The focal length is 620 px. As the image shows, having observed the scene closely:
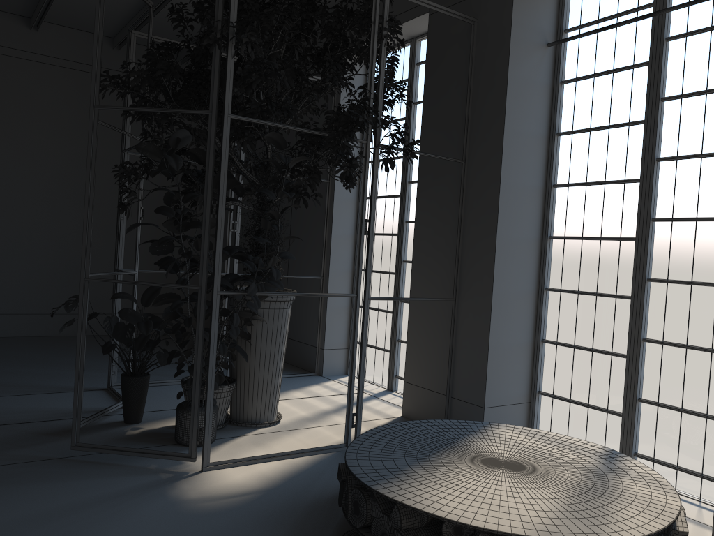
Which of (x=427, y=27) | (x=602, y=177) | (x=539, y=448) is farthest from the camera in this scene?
(x=427, y=27)

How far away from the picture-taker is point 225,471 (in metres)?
3.94

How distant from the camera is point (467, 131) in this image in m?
5.04

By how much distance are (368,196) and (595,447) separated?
13.6ft

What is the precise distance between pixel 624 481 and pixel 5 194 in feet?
27.0

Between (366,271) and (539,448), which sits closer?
(539,448)

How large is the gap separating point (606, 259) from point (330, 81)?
8.32 feet

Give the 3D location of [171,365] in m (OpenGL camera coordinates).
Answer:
(-2.16, -1.14, -7.22)

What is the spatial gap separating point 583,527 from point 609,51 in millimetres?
3561

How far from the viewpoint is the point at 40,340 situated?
833 centimetres

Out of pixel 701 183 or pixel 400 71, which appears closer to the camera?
pixel 701 183

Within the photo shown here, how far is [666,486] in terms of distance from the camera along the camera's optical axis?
313 centimetres

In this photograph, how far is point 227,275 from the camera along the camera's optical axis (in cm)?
494

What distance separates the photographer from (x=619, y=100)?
458cm

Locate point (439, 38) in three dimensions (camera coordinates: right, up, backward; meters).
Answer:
(0.72, 2.00, -5.41)

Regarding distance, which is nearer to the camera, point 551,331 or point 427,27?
point 551,331

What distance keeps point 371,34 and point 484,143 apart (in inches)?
48.1

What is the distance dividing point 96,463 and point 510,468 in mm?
2563

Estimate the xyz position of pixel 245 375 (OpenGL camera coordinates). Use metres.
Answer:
(-0.90, -0.86, -4.95)

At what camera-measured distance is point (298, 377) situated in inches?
275

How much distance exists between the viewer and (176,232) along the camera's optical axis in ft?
15.6

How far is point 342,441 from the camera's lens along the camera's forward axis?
4734 mm

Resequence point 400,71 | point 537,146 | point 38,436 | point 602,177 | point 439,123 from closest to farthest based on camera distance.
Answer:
point 38,436, point 602,177, point 537,146, point 439,123, point 400,71
